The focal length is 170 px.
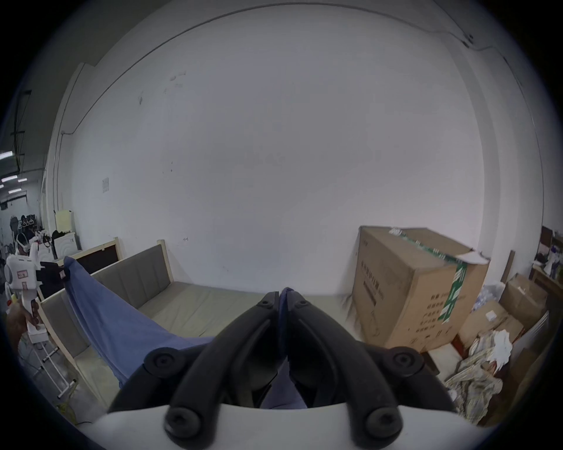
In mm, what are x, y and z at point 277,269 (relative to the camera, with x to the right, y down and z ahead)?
(-26, 300, 1113)

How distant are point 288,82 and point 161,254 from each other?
161.3 centimetres

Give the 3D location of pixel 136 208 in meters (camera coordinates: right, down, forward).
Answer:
(-1.379, -0.159, 1.184)

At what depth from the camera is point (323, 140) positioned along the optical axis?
0.903m

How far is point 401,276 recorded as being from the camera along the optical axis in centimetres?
47.5

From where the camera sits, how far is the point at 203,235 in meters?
1.139

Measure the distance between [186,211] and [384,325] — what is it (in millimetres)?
1392

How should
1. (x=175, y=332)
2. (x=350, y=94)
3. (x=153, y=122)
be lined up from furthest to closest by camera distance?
(x=153, y=122)
(x=350, y=94)
(x=175, y=332)

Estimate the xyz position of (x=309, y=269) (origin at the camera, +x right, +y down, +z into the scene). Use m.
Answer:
(0.191, 0.302, 1.085)

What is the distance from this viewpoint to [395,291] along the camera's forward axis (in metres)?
0.502

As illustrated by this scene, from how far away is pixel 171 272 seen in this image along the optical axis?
49.49 inches

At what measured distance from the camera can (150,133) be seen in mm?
1024

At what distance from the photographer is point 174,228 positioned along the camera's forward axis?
116.4 cm

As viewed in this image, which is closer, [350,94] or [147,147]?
[350,94]

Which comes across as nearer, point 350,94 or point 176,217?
point 350,94

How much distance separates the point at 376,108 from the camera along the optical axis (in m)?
0.791

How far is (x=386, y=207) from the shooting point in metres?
0.925

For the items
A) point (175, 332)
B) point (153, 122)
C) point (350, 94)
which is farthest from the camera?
point (153, 122)

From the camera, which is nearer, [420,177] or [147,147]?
[420,177]

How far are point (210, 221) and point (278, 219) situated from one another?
0.485m

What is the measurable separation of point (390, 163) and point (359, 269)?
28.05 inches

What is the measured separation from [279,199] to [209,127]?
28.50 inches

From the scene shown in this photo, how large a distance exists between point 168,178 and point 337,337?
4.706ft
